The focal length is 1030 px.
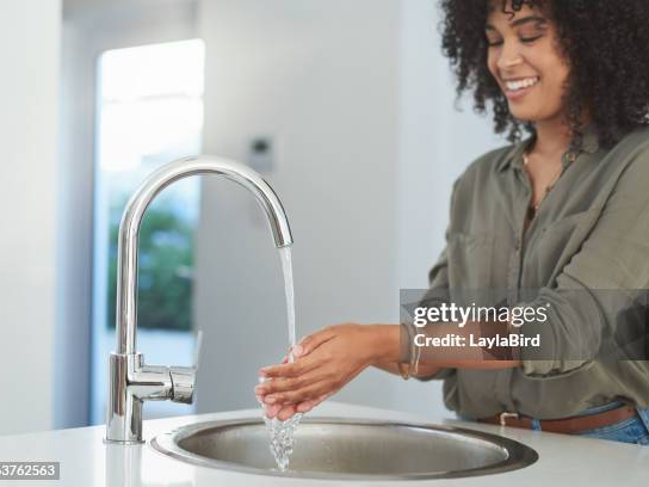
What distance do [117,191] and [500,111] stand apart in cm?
272

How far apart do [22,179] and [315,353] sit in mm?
866

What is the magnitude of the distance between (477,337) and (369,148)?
69.4 inches

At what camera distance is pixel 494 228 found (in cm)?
174

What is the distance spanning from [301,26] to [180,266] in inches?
60.5

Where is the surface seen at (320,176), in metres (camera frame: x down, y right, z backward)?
(-0.22, -0.01, -3.34)

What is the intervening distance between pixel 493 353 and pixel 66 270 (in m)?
3.22

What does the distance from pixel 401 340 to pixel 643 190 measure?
1.41 feet

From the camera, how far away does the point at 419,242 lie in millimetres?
3097

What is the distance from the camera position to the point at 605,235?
148cm

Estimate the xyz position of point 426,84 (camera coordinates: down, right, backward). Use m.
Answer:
(-0.48, 0.31, -3.09)

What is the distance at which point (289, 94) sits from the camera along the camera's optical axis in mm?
3449

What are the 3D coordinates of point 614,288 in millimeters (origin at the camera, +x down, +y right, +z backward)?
(63, 408, -1439)

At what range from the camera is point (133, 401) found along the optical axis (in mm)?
1203

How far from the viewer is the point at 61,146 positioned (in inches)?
172

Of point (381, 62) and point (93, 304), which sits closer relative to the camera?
point (381, 62)

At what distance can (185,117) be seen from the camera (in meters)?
4.13

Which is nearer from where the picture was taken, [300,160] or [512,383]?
[512,383]

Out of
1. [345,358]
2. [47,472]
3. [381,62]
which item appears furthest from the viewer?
[381,62]

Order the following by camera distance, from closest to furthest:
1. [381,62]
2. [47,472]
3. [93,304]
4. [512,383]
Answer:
[47,472]
[512,383]
[381,62]
[93,304]

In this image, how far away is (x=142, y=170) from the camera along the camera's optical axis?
4.32 meters

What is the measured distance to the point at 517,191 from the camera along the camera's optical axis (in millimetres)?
1735

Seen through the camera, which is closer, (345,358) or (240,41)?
(345,358)
